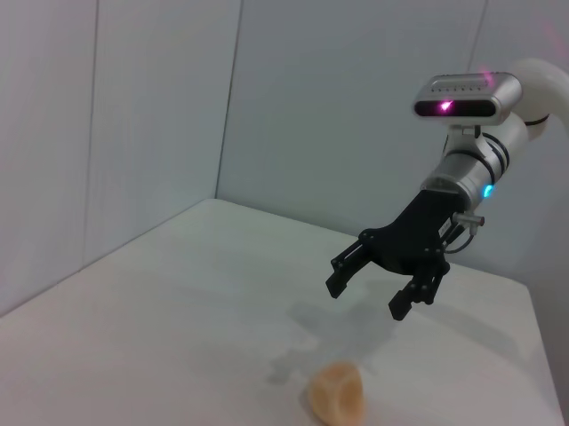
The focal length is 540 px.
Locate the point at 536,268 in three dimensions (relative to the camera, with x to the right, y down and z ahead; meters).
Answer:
(0.441, 0.091, 0.935)

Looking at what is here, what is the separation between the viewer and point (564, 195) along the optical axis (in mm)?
893

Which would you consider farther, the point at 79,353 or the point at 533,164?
the point at 533,164

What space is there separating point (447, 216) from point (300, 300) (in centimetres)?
26.8

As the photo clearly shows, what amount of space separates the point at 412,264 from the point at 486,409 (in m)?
0.20

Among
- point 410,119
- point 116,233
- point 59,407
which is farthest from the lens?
point 410,119

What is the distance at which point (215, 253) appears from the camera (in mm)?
816

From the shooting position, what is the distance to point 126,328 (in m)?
0.60

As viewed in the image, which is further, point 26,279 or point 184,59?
point 184,59

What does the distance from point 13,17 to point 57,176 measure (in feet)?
0.58

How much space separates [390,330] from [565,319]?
0.43 metres

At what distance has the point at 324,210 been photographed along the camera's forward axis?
1.03 meters

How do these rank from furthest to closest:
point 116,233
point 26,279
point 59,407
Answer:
1. point 116,233
2. point 26,279
3. point 59,407

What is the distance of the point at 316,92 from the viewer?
0.98 m

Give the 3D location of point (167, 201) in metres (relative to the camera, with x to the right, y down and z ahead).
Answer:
(-0.181, -0.022, 0.884)

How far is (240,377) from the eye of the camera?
55.1cm

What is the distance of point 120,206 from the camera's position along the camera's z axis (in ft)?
2.47

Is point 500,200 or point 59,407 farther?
point 500,200

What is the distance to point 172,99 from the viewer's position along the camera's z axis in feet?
2.69

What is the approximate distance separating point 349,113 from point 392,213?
7.85 inches

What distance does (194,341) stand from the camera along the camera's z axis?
23.44 inches

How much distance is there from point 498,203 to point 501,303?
189 millimetres

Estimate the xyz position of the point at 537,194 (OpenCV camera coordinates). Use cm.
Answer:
(42.8, -3.4, 90.5)
